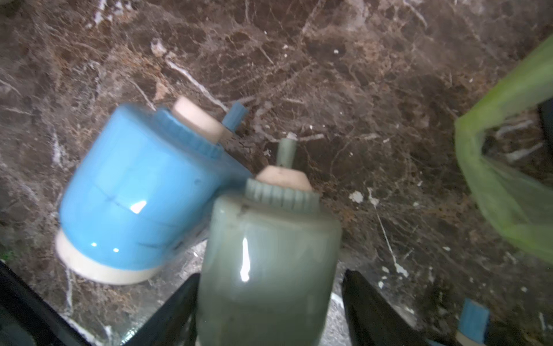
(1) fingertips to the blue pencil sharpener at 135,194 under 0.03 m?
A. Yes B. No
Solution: B
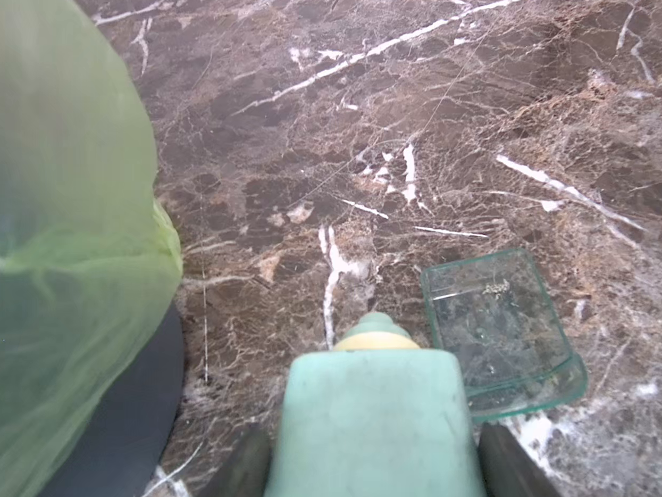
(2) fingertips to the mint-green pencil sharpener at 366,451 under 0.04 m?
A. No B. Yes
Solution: B
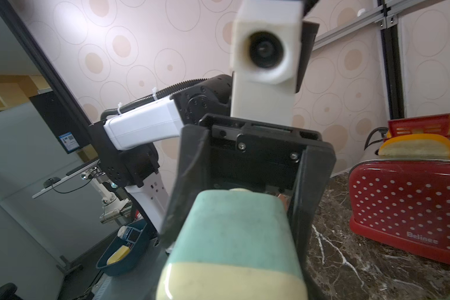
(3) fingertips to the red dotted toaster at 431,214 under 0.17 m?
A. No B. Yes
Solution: A
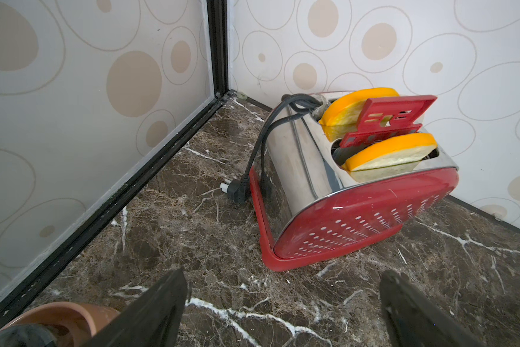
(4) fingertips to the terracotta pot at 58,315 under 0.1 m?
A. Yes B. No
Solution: B
